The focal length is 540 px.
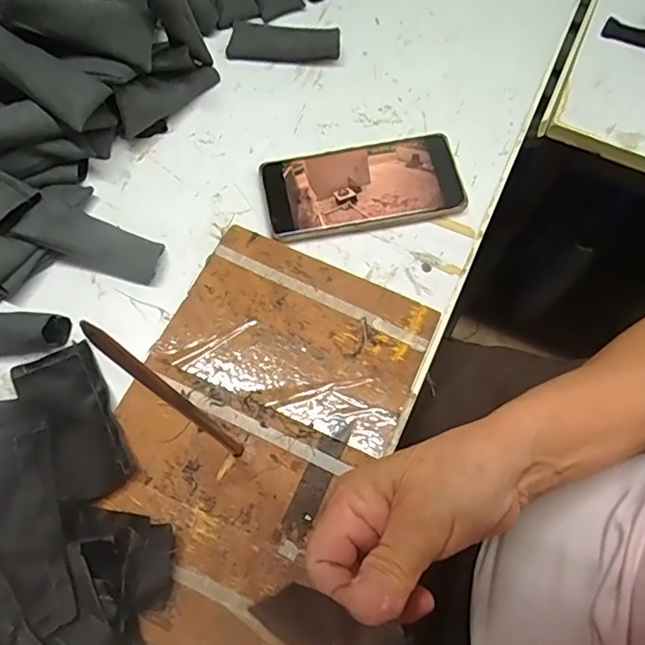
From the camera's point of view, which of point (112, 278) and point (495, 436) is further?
point (112, 278)

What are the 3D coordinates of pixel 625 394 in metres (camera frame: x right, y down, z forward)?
(0.156, 0.037, 0.278)

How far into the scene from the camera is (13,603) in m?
0.275

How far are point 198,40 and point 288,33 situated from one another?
0.294ft

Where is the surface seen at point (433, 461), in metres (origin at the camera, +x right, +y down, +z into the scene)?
(0.049, 0.061, 0.238)

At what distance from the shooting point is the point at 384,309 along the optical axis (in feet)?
1.306

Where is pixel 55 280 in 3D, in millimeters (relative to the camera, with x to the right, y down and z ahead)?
(-209, -33, 417)

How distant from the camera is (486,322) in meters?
1.004

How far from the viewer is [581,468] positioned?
271mm

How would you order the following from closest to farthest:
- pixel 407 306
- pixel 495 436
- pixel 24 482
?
pixel 495 436 < pixel 24 482 < pixel 407 306

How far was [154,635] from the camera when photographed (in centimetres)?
31.9

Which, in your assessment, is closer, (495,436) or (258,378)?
(495,436)

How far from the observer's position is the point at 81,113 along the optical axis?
0.400m

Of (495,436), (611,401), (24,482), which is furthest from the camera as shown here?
(24,482)

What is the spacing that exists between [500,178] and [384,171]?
0.332 ft

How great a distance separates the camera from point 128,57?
1.360 ft

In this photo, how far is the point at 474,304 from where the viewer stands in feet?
3.231

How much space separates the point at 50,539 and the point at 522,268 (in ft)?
2.547

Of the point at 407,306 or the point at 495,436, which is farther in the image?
the point at 407,306

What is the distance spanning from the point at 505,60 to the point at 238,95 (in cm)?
25.4

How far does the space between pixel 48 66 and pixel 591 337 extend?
0.898 meters

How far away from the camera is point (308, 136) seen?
47.0cm

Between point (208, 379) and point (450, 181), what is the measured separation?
9.76 inches
